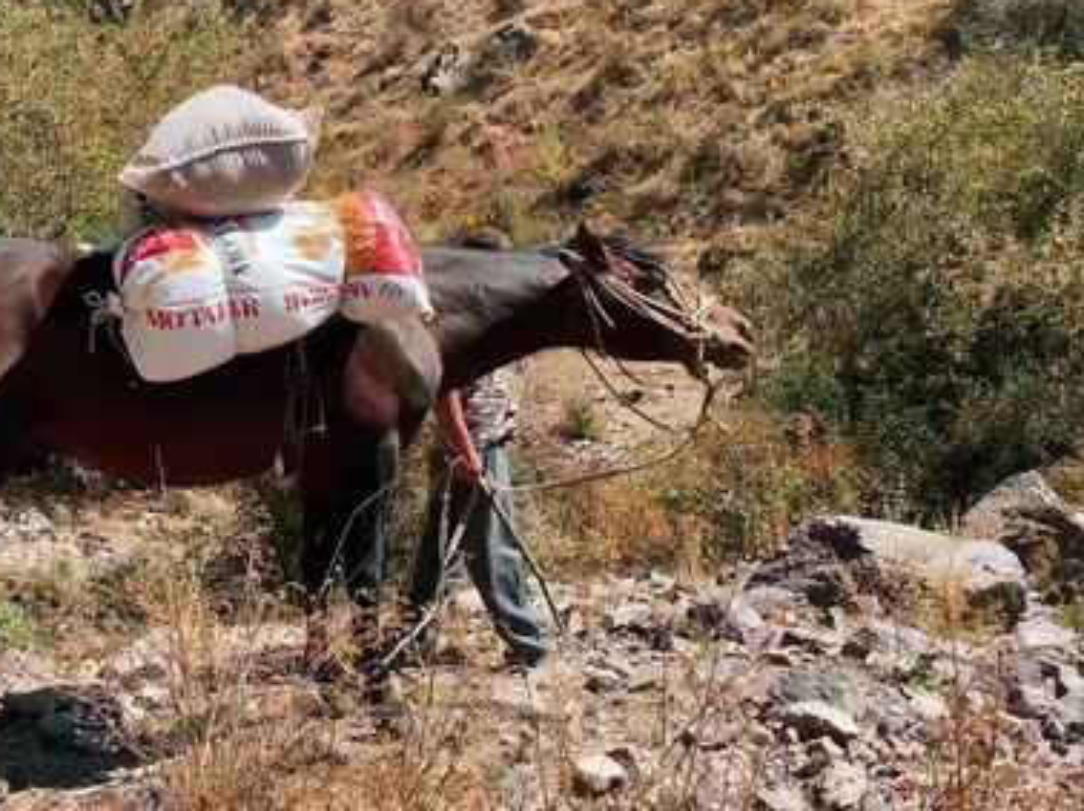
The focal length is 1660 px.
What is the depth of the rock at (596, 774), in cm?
445.3
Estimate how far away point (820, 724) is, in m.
5.121
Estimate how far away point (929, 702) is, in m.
5.426
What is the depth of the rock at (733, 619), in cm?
655.5
